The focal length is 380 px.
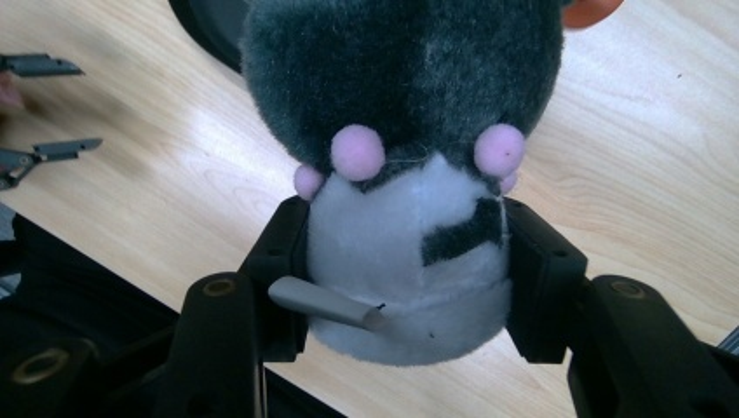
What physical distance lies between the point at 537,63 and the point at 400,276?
0.042 metres

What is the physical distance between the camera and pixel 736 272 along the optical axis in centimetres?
28.5

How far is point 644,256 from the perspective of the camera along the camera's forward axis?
0.956 ft

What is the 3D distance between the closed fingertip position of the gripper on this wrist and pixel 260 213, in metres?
0.238

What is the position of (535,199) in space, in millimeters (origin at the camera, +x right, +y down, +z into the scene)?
(130, -7, 293)

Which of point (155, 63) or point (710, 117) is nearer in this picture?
point (710, 117)

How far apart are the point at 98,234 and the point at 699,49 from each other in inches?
20.03

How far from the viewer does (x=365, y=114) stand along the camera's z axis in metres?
0.060

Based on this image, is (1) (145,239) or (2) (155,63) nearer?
(2) (155,63)

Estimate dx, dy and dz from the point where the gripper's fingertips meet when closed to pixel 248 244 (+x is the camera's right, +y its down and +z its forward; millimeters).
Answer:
(-115, 25, 223)

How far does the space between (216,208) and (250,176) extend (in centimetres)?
4.3

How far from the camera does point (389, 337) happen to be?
71 mm

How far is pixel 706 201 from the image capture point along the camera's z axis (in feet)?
0.908

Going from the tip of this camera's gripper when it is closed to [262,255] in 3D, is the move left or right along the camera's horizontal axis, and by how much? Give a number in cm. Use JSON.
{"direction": "left", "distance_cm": 2.9}

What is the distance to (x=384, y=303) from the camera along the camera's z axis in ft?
0.224

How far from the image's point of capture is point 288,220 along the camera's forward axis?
88 mm

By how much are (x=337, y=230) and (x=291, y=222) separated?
0.065 ft

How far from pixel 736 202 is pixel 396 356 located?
332 millimetres

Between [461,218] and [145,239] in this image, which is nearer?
[461,218]

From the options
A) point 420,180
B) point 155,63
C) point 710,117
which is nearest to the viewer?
point 420,180

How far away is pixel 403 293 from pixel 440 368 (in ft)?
0.993

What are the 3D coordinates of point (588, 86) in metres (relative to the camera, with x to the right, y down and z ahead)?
(0.158, -0.088, 0.271)

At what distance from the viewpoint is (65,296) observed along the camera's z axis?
414 millimetres

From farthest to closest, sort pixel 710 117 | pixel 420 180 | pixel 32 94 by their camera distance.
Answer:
1. pixel 32 94
2. pixel 710 117
3. pixel 420 180

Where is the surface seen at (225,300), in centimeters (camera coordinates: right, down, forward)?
(-2.5, 1.6, 6.5)

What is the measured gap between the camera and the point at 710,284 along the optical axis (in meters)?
0.289

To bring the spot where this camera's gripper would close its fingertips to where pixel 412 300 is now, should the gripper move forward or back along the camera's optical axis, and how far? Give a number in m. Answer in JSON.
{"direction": "back", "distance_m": 0.046}
